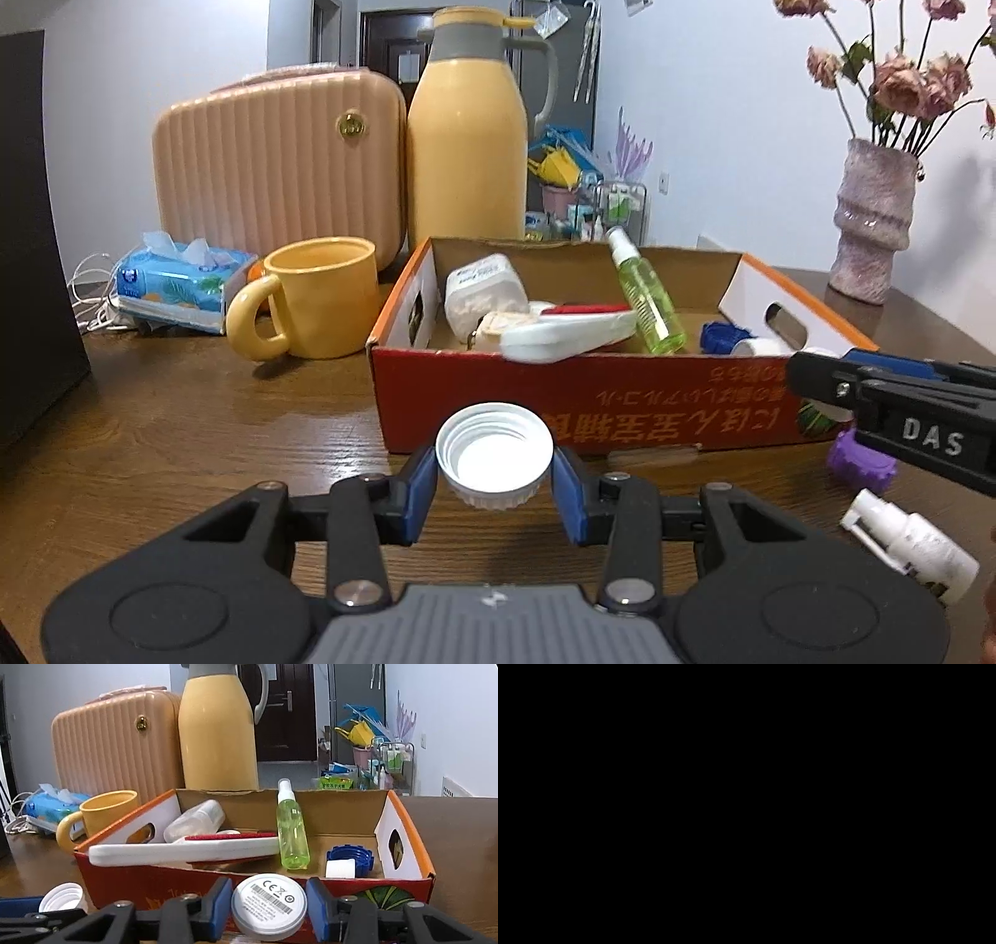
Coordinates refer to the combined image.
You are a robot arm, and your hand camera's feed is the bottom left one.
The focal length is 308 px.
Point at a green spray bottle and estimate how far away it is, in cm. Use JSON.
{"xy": [292, 834], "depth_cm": 35.2}
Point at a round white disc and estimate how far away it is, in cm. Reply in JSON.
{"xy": [270, 908], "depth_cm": 13.0}
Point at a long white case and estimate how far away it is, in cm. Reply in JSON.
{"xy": [185, 851], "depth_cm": 26.4}
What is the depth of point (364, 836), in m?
0.423
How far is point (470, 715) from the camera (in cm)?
103.7
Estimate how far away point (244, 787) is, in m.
0.545
